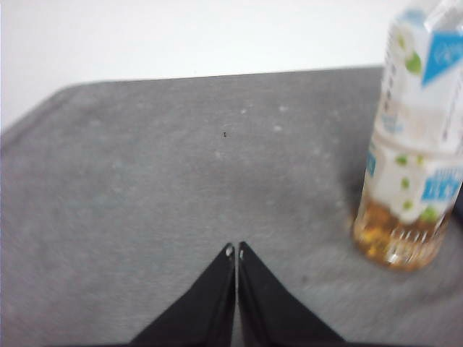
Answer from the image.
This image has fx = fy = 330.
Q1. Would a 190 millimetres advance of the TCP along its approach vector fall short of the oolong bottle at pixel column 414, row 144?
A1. Nope.

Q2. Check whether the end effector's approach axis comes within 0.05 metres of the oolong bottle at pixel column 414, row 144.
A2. Nope.

